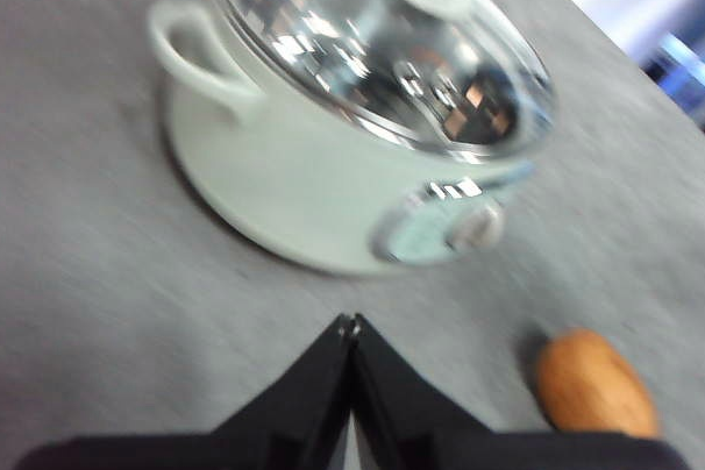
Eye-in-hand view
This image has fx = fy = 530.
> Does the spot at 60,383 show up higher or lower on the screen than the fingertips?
Lower
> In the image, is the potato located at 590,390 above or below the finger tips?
Below
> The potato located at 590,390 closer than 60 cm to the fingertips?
Yes
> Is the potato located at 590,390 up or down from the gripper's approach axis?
Down
